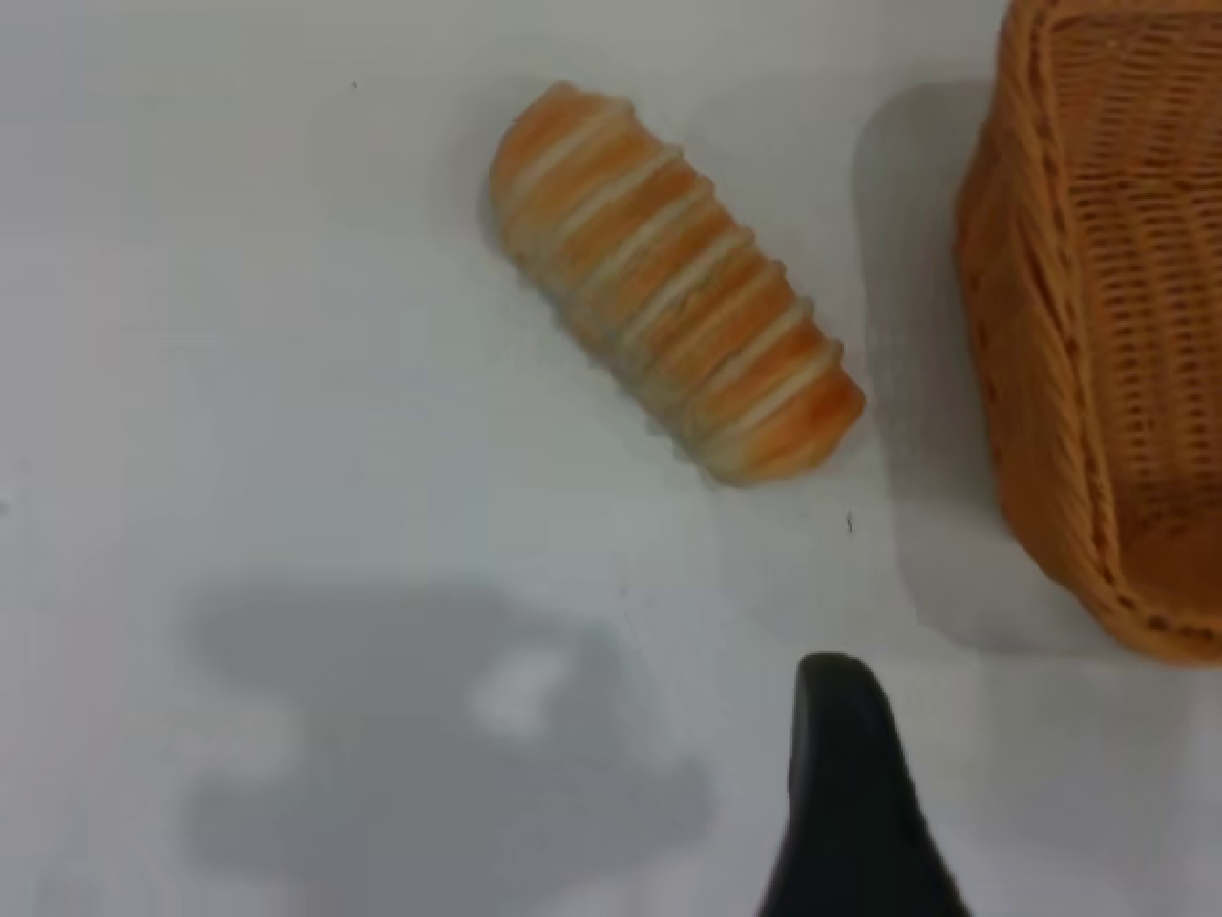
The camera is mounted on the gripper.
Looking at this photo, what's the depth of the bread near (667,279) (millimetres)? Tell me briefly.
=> In camera coordinates, the bread near (667,279) has a depth of 354 mm.
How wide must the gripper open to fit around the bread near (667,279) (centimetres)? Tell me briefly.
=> The bread near (667,279) has a width of 6.3 cm.
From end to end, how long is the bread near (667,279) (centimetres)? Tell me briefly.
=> Physically, the bread near (667,279) is about 14.3 cm in length.
